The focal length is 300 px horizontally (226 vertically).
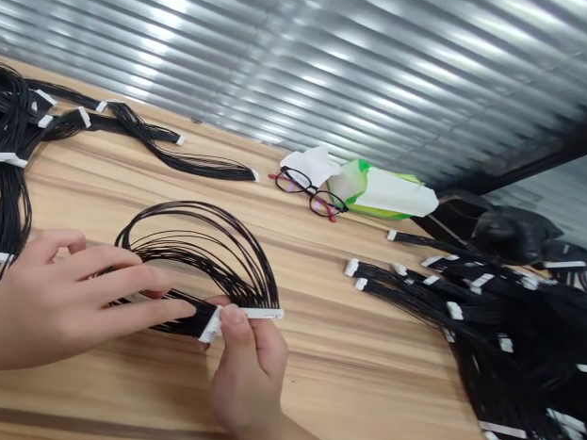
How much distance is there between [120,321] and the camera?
119 millimetres

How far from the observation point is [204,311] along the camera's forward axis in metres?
0.19

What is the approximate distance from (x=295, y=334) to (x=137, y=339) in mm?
176

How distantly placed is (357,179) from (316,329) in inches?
12.24

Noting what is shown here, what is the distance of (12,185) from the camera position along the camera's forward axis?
0.21 meters

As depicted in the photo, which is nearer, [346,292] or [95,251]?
[95,251]

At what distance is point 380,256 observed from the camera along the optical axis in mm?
539

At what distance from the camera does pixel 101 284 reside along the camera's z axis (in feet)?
0.39

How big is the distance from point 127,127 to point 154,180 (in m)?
0.12

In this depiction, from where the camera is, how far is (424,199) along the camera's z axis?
60.5 cm

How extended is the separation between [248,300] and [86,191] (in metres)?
0.24

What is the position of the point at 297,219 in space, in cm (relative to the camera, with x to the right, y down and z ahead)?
(0.2, -0.1, 48.1)

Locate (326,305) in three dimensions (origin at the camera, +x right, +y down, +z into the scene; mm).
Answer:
(35, 133, 392)

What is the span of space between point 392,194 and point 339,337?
0.33 m

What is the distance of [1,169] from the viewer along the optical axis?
0.705 ft

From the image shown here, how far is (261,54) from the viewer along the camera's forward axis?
3260mm

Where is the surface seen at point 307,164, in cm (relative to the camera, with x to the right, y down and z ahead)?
(1.5, -11.5, 53.8)

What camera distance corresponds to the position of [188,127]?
1.549 ft

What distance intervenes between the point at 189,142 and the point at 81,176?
0.19m
